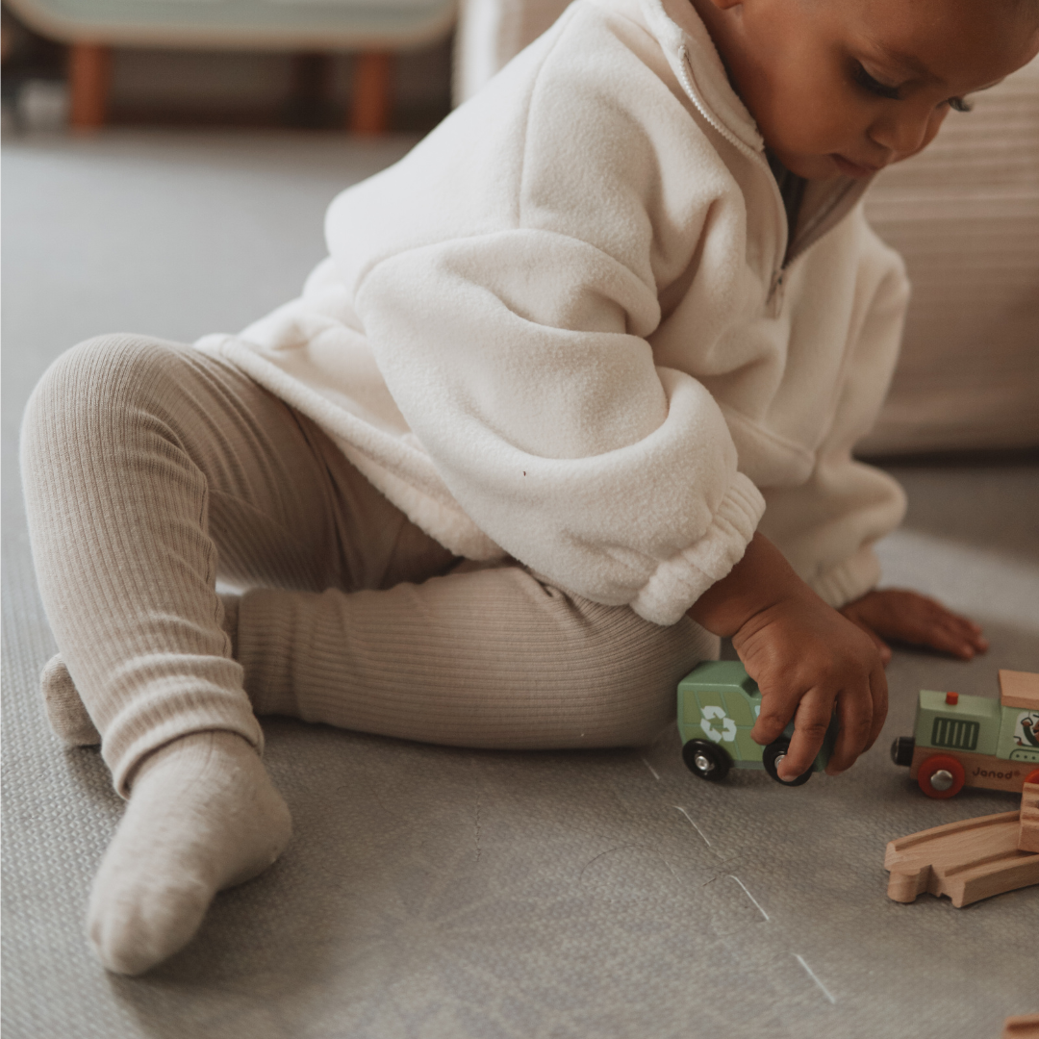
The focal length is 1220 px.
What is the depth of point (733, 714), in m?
0.571
